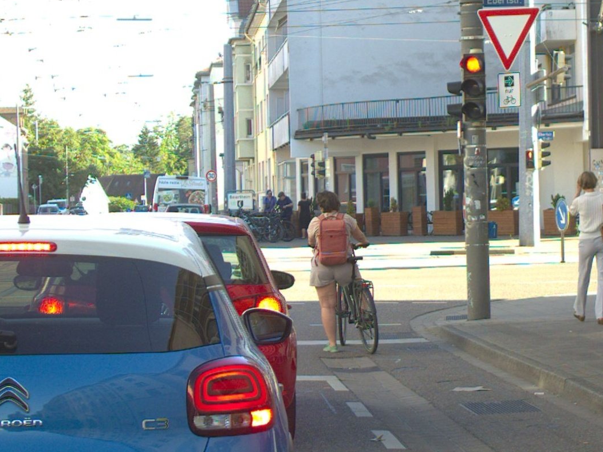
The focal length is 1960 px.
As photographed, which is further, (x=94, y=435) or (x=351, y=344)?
(x=351, y=344)

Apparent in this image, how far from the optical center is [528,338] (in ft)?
63.3

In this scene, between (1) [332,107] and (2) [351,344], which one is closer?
(2) [351,344]

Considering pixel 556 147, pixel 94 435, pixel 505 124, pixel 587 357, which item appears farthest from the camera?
pixel 505 124

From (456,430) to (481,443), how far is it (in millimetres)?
827

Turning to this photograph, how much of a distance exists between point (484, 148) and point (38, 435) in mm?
64698

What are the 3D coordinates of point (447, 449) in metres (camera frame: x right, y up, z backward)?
(0.92, -1.40, -12.36)

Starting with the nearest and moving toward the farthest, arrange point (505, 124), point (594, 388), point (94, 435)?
point (94, 435) < point (594, 388) < point (505, 124)

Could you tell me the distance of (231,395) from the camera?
5.76m

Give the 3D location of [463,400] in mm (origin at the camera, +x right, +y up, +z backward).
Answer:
(1263, -1349, -15289)

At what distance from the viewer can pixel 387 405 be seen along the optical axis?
1506cm

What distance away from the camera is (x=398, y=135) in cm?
7286

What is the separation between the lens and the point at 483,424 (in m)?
13.7

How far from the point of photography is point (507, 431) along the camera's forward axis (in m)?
13.1

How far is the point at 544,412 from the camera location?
1411cm

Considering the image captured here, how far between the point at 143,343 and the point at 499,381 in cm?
1109

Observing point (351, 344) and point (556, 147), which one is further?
point (556, 147)

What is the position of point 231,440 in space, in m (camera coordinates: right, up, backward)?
(-0.20, -0.63, -5.75)

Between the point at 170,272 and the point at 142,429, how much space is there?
60 centimetres

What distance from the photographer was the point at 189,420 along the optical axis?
5.67 m

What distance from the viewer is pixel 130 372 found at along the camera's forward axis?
5.70 metres

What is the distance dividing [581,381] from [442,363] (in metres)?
3.79

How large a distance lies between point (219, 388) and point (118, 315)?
1.28 ft
